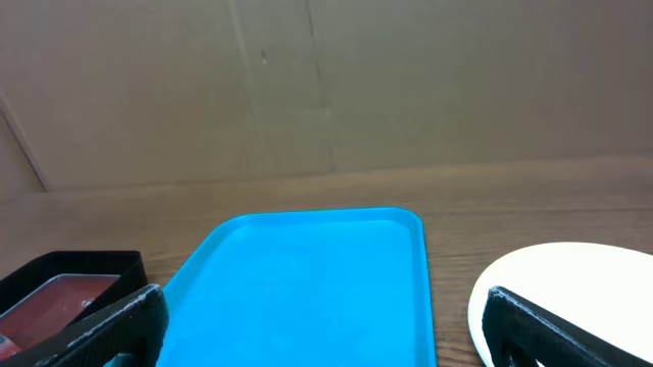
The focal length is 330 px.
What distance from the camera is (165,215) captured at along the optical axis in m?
0.616

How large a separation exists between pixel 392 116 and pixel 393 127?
21 mm

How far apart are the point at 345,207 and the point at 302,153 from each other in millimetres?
189

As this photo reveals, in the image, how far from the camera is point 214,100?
66.4 cm

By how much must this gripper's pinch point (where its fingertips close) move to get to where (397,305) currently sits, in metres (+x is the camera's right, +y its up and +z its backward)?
(0.072, -0.086, -0.228)

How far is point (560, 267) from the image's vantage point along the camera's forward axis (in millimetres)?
306

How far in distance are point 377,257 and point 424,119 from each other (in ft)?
0.968

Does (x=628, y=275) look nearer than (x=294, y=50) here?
Yes

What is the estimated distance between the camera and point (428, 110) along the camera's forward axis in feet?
1.876

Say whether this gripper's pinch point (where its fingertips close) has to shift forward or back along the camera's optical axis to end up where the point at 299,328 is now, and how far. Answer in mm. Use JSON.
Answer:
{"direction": "forward", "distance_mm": 224}

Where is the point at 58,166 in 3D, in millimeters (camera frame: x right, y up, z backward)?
(-692, 41, -856)

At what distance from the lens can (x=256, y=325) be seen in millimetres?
333

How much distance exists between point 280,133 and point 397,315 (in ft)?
1.451

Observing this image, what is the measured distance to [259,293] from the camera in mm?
376

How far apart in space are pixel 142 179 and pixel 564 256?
2.739 ft

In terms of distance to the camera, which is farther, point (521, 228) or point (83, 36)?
point (83, 36)

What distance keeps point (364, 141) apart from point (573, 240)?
0.358 metres

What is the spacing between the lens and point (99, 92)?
725 mm

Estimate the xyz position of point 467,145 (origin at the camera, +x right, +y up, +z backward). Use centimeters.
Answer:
(25.3, 6.5, -57.9)

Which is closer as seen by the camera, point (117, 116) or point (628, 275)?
point (628, 275)

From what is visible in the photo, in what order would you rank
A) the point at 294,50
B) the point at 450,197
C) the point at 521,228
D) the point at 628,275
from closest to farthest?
the point at 628,275 < the point at 521,228 < the point at 450,197 < the point at 294,50

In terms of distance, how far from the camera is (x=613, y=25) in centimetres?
46.0

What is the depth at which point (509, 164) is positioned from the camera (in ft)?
1.808

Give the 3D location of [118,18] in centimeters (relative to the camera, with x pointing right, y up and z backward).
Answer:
(-40.0, 31.9, -64.0)

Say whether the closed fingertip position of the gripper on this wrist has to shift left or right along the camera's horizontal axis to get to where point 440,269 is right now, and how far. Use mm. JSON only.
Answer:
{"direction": "right", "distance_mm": 127}

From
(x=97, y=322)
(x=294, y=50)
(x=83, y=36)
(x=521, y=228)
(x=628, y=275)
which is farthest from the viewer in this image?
(x=83, y=36)

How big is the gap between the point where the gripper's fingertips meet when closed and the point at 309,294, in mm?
279
